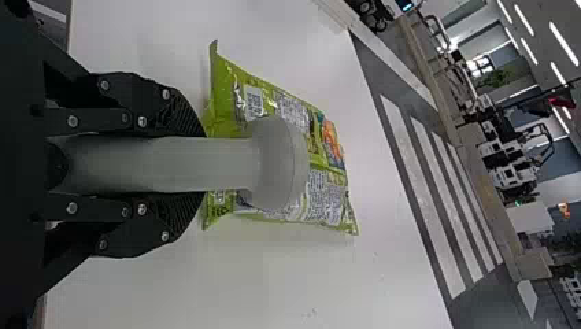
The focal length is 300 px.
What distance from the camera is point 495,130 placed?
7.914m

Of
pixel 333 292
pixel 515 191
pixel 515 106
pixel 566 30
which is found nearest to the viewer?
pixel 333 292

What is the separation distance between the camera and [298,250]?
32.5 centimetres

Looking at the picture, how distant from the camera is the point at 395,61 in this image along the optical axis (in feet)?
16.070

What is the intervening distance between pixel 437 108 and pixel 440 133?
113.3 centimetres

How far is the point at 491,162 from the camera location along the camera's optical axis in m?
8.038

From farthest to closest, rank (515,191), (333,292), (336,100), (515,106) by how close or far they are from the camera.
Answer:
(515,191), (515,106), (336,100), (333,292)

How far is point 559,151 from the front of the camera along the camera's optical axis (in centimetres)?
1182.2

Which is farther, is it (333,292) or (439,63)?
(439,63)

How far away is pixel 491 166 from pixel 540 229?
1.867m

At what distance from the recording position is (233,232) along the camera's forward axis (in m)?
0.274

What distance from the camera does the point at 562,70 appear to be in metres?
8.024

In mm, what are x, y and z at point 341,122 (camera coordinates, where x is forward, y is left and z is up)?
(538, -84, 73)

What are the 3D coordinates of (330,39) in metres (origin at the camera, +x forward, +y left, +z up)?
(0.668, -0.080, 0.279)

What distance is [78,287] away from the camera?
0.578ft

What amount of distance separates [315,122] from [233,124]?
11.1 centimetres

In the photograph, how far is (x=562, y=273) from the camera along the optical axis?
11001 mm

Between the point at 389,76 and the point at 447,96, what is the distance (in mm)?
4005

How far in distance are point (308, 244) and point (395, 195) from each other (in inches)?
11.98

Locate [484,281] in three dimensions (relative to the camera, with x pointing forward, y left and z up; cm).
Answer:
(374.4, -240.0, -150.5)

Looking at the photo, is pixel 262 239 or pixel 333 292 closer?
pixel 262 239

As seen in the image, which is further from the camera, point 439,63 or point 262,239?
point 439,63

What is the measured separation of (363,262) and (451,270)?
310.7cm
